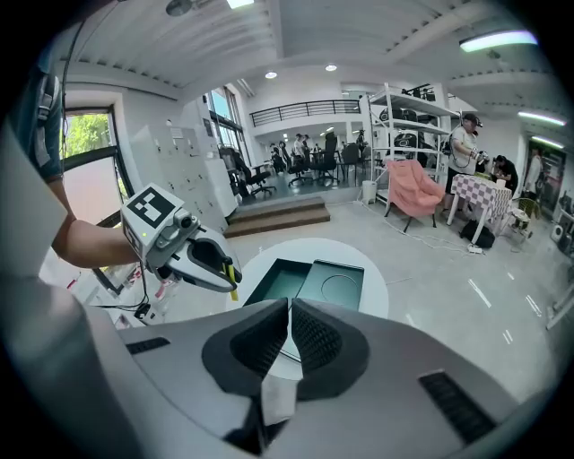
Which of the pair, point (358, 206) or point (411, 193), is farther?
point (358, 206)

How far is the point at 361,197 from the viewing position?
3026mm

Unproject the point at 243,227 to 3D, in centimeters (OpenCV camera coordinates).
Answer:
(-91.9, -0.8, 276.1)

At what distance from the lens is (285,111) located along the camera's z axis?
5.125 meters

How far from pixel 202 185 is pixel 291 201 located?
1951mm

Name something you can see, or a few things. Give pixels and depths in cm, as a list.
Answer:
- box (280,280): 49.9 cm

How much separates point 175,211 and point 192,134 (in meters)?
2.945

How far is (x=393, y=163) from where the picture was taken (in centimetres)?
184.4

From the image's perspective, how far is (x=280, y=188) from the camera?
4040 mm

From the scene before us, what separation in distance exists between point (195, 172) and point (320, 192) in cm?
265.6

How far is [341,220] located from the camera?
8.169ft

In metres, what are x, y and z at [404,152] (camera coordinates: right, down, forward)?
(2.590, -1.649, 2.180)

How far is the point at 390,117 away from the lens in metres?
1.590

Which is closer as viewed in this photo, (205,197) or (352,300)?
(352,300)

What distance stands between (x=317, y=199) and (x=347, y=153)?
1.621 metres

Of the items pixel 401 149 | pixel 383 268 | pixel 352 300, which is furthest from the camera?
pixel 401 149

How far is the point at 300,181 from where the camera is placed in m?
4.278

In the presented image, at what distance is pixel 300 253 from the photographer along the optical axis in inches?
24.49
